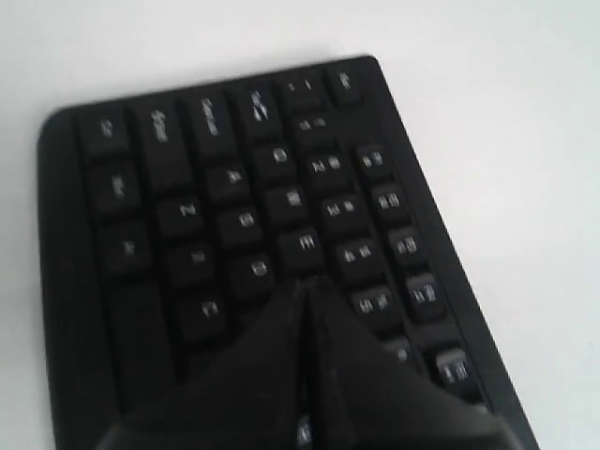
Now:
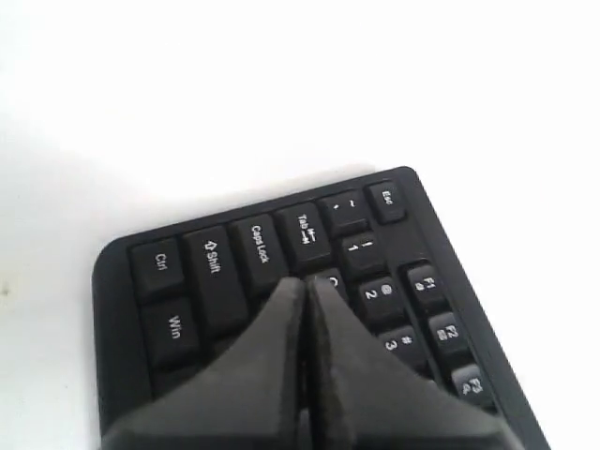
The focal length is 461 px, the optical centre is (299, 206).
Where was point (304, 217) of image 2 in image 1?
[256, 95]
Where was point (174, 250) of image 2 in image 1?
[121, 119]
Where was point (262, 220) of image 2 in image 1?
[214, 97]
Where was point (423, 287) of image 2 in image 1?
[371, 163]
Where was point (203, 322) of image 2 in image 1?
[148, 188]
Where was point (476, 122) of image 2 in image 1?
[445, 24]
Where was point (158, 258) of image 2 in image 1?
[104, 124]
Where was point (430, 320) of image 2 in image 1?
[377, 195]
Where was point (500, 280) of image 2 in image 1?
[454, 174]
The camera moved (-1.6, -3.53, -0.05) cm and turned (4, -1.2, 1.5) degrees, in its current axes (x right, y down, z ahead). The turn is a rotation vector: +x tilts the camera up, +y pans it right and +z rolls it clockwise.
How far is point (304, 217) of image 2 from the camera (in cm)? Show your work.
In image 1: (256, 95)
Lens distortion: small
With the camera's turn undone = (256, 95) rotated by (-4, 1.2, -1.5) degrees = (264, 130)
Shift in y = 130 - 217 = -87 px
Pixels from centre = 130 - 206 = -76 px
Depth = (focal length * move down - pixels from centre * move ahead) / shift = (461 * (-3.53) - (-76) * (-0.05)) / (-87) = (-1627.33 - 3.8) / (-87) = -1631.13 / (-87) = 18.7 cm
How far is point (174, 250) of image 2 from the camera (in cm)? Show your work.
In image 1: (121, 119)
Lens distortion: small
With the camera's turn undone = (121, 119) rotated by (-4, 1.2, -1.5) degrees = (132, 157)
Shift in y = 157 - 250 = -93 px
Pixels from centre = 157 - 206 = -49 px
Depth = (focal length * move down - pixels from centre * move ahead) / shift = (461 * (-3.53) - (-49) * (-0.05)) / (-93) = (-1627.33 - 2.45) / (-93) = -1629.78 / (-93) = 17.5 cm
